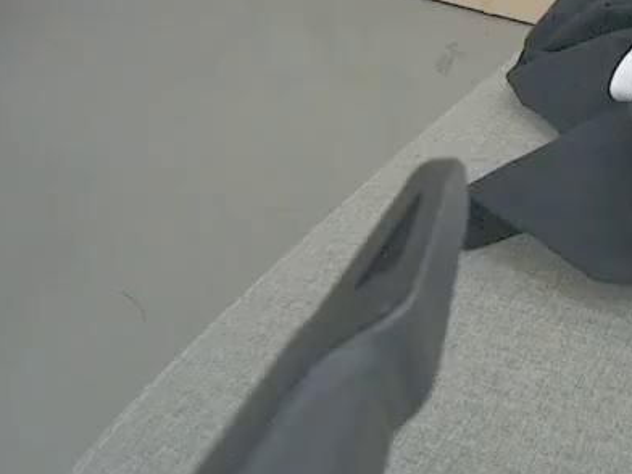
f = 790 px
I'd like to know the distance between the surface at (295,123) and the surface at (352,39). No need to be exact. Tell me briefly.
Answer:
9in
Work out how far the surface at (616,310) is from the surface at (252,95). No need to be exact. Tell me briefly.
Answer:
~37in
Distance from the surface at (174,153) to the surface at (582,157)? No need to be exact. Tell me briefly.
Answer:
Straight line: 34in.
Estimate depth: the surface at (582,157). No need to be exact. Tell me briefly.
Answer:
Roughly 11in from the viewpoint.
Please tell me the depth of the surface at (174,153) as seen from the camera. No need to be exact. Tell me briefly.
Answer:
Around 43in.
